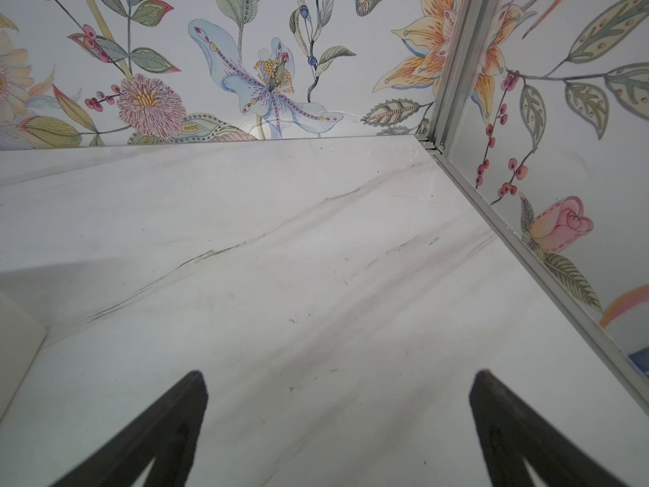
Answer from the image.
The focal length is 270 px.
Q1. How much depth separates point (260,338) from point (205,161) (cm)?
A1. 16.5 centimetres

Q2. Does the camera see point (582,472) at a greater distance than point (93,424)? Return a boolean.
A2. False

Q3. Is point (422,335) or is point (242,273) the farther one from the camera?
A3. Point (242,273)

Q4. I'd like to know the distance between point (422,335) and point (582,472). [cm]
A4. 15.0 centimetres

Q5. How far would I have to move to get from point (260,338) to point (631,369) in a straight line (cm)?
A5. 32.3 centimetres

